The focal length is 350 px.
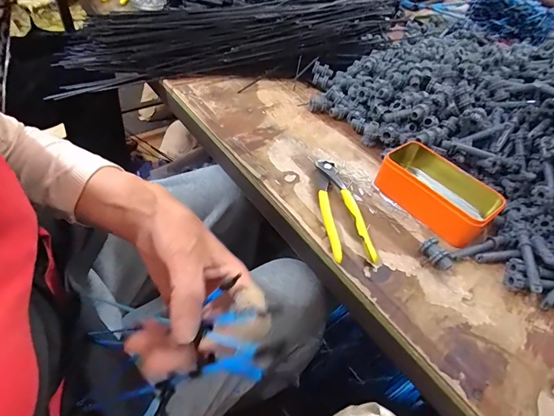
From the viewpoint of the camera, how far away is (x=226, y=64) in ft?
2.030

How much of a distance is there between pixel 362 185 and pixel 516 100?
27.0 centimetres

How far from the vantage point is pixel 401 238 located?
42.7cm

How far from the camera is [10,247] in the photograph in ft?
0.785

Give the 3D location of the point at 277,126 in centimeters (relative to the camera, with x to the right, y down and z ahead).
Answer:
(0.1, -12.9, 55.1)

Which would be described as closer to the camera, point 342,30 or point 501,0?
point 342,30

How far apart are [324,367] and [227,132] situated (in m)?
0.729

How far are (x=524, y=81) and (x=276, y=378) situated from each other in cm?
59.3

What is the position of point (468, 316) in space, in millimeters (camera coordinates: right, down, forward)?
(198, 112, 359)

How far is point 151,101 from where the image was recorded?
1.602 m

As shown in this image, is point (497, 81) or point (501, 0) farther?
point (501, 0)

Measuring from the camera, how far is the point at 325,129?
0.564 metres

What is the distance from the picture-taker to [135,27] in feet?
2.028

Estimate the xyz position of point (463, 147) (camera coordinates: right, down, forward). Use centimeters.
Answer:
(26.0, -8.4, 48.3)

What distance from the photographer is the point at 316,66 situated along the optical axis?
642 mm

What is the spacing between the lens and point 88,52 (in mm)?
603

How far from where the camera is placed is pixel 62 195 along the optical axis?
0.332 metres

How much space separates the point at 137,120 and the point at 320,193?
1.471 metres

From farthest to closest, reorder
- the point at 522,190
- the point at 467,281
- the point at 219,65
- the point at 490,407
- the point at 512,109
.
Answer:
the point at 219,65 > the point at 512,109 > the point at 522,190 > the point at 467,281 > the point at 490,407

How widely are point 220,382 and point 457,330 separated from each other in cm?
25.9

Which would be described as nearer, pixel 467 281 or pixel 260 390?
pixel 467 281

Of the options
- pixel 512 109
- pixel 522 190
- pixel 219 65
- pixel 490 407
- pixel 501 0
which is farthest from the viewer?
pixel 501 0

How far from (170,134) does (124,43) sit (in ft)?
3.127
